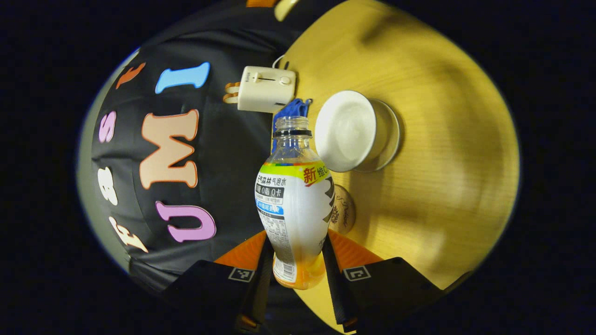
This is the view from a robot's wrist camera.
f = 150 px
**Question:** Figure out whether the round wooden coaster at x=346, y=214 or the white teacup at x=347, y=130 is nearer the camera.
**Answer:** the white teacup

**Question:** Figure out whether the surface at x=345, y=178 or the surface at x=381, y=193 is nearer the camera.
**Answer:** the surface at x=381, y=193

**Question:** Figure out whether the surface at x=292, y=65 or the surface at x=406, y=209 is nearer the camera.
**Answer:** the surface at x=406, y=209

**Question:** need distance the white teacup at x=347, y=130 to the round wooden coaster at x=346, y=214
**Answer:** 5.2 inches

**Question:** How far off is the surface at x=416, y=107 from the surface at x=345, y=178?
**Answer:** 5.8 inches

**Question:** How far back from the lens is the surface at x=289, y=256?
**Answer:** 3.6 inches

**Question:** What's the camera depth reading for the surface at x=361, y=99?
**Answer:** 4.2 inches

